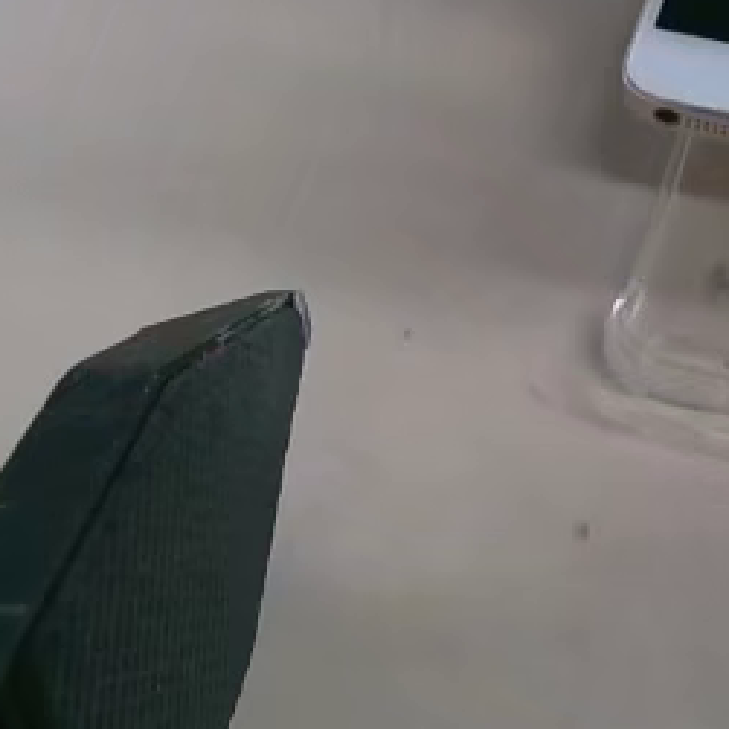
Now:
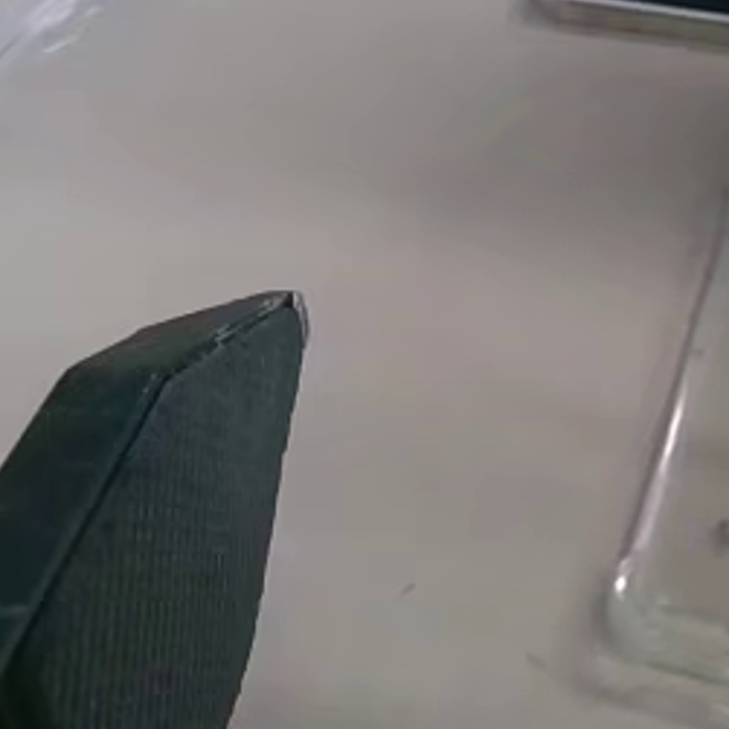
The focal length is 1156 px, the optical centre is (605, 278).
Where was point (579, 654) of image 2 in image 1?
[576, 388]
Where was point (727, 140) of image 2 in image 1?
out of view
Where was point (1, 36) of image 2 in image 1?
out of view
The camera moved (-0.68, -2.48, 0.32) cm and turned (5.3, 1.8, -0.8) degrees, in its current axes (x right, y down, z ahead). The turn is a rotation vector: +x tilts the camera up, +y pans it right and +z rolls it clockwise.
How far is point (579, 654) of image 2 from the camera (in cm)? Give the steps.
In image 1: (576, 388)
Lens distortion: small
Without the rotation = (576, 388) rotated by (-5.3, -1.8, 0.8) degrees = (537, 497)
Shift in y = 497 − 654 = -157 px
Pixels from centre = 497 − 278 = 219 px
Depth = (focal length × move down − pixels from centre × move ahead) / shift = (1156 × (-2.48) − 219 × 0.32) / (-157) = (-2866.88 − 70.08) / (-157) = -2936.96 / (-157) = 18.7 cm
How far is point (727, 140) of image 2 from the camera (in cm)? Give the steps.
In image 1: out of view, so can't triangulate
Depth by eye ≈ 27.3 cm
